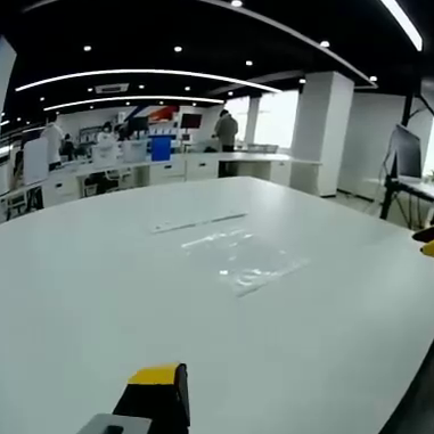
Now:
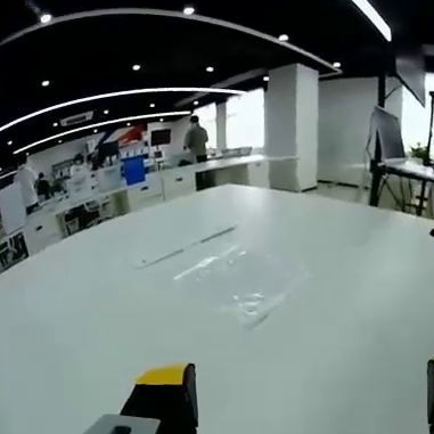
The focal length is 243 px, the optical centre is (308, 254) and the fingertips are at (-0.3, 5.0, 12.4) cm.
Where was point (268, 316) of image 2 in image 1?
[261, 287]
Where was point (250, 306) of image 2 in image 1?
[246, 279]
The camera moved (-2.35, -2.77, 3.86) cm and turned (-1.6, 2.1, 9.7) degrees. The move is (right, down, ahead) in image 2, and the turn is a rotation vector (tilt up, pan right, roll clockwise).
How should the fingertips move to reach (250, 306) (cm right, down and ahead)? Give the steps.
Match in image 1: (246, 279)
Lens distortion: small
Without the rotation = (246, 279) rotated by (1.6, -2.1, -9.7) degrees = (241, 283)
Shift in y = 283 - 306 = -23 px
Pixels from centre = 283 - 254 = 29 px
Depth = (focal length * move down - pixels from centre * move ahead) / shift = (243 * (-2.77) - 29 * 3.86) / (-23) = (-673.11 - 111.94) / (-23) = -785.05 / (-23) = 34.1 cm
Right of the camera ≈ -8.3 cm
Down from the camera ≈ 7.6 cm
Offset = (right, down, depth) - fingertips = (-8.3, 7.6, 34.1) - (-0.3, 5.0, 12.4) = (-8.0, 2.6, 21.7) cm
Between the fingers? no
